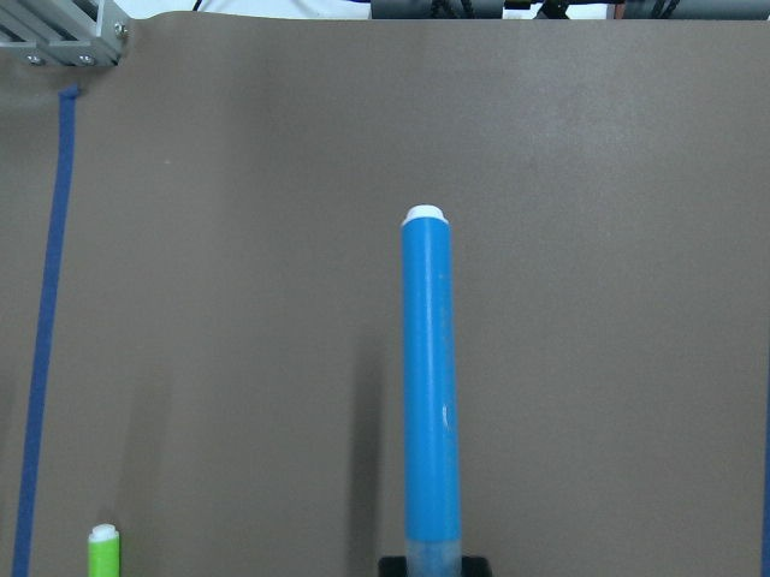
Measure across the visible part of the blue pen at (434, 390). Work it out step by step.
True size: about 1.4 cm
Edge pixels: (405, 392), (454, 390)
Size in the image = sqrt((454 - 405)^2 + (392 - 390)^2) = 49 px
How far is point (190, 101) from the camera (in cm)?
32.8
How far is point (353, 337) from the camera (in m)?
0.304
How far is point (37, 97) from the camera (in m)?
0.340
